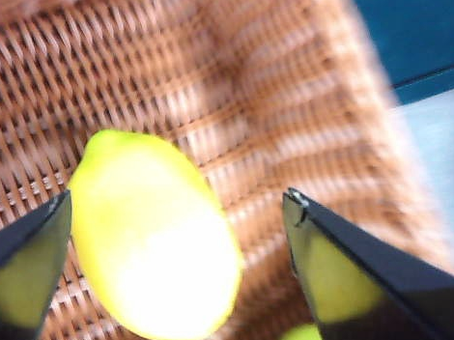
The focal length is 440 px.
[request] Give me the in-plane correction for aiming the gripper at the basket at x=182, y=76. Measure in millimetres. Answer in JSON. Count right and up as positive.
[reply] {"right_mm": 1, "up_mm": 16}
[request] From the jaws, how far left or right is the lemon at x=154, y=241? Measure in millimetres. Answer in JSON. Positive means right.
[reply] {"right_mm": -5}
